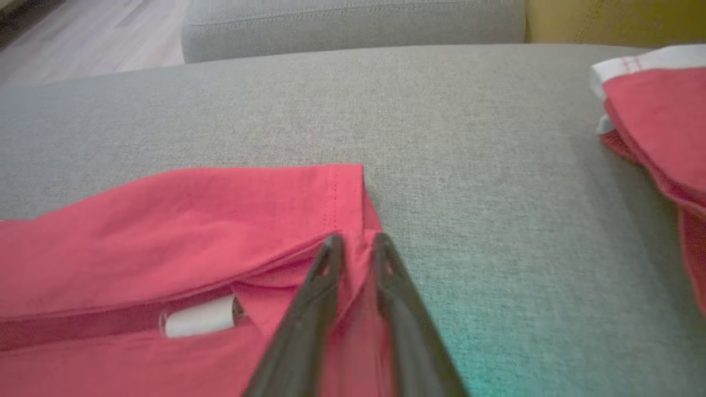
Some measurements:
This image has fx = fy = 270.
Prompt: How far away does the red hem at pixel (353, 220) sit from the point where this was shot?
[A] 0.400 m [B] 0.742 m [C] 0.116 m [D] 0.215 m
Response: [C]

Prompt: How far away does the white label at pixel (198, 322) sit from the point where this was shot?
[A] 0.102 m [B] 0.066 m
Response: [A]

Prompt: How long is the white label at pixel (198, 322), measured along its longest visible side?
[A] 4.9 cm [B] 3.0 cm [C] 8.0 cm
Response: [B]

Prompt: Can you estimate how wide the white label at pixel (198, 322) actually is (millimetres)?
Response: 12 mm

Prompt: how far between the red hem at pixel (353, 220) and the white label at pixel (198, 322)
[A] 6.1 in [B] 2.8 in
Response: [B]

